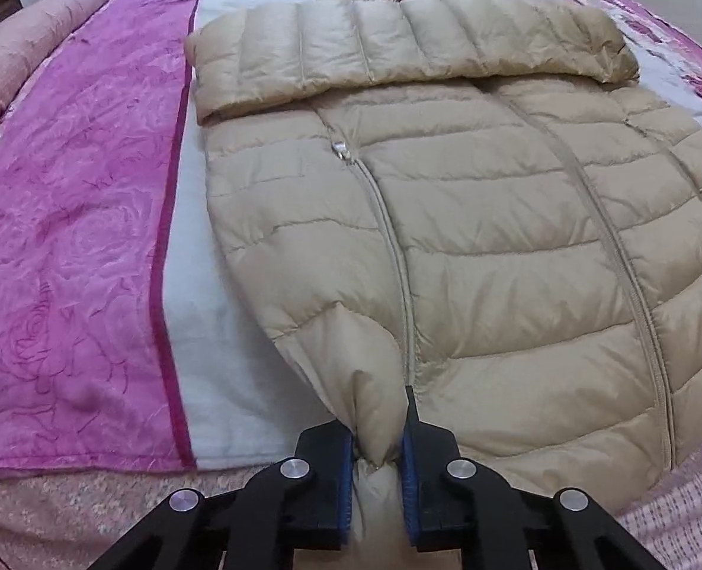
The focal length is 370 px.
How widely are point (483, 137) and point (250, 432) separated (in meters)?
0.214

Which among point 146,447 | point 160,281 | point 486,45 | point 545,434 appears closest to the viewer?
point 545,434

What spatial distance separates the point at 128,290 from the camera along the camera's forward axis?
186 mm

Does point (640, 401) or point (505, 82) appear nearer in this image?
point (640, 401)

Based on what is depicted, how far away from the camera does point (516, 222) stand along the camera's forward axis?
0.554 feet

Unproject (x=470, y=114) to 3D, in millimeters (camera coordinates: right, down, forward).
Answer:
(78, -117, 219)

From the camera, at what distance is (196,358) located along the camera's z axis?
0.574ft

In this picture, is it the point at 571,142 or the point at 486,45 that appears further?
the point at 486,45

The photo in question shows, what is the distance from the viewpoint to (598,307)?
0.146 metres

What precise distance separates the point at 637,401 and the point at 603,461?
0.036m

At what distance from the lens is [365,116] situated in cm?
22.5

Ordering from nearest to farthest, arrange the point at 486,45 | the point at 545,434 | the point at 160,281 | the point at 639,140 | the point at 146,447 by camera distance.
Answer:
1. the point at 545,434
2. the point at 146,447
3. the point at 160,281
4. the point at 639,140
5. the point at 486,45

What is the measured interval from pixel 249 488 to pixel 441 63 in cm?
29.9

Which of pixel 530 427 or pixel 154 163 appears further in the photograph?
pixel 154 163

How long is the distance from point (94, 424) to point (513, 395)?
0.222 m

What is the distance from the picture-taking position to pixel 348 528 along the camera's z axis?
6.3 cm

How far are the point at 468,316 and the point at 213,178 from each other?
165mm

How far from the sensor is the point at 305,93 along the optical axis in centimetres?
24.1

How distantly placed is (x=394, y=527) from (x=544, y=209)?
167 mm

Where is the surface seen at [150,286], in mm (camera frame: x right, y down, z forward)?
(-114, -1, 187)

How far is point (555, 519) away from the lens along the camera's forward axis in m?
0.055

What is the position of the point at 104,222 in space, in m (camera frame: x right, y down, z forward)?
(-0.185, -0.049, 0.227)

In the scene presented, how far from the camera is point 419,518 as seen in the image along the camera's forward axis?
62 mm
